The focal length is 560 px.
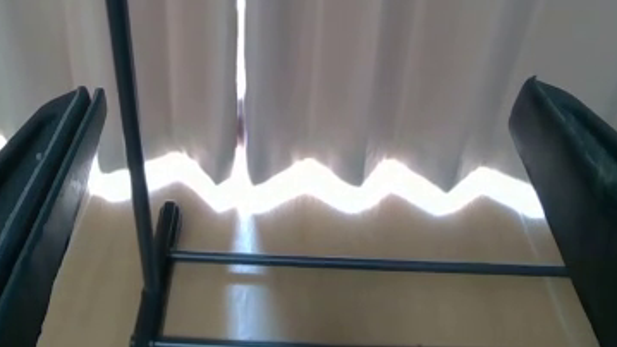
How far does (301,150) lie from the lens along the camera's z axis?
1059 millimetres

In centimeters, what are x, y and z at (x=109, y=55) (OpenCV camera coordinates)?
(-33.7, -19.8, 90.2)

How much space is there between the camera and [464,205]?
1092 mm

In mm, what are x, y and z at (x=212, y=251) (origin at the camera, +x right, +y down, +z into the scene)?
(-169, 133, 962)

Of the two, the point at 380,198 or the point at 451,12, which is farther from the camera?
the point at 380,198

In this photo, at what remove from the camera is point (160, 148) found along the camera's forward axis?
3.473 feet

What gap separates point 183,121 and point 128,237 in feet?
0.773

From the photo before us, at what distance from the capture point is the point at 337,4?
85.6 cm

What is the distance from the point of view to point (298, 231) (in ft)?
3.318

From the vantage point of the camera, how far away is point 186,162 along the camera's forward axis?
1077 millimetres

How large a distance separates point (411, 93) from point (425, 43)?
9.9 cm

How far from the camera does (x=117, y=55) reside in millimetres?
596

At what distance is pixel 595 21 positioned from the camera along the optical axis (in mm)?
861

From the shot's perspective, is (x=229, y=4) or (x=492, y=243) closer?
(x=229, y=4)

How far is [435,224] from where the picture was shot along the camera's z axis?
1050 millimetres

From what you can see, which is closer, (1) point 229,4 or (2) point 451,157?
(1) point 229,4

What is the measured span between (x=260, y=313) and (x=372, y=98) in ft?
1.299

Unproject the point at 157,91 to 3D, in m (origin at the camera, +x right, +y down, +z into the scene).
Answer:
(-0.273, -0.146, 0.972)

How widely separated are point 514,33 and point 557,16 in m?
0.069

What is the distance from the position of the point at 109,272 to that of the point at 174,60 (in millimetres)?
371

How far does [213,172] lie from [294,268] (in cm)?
24.5
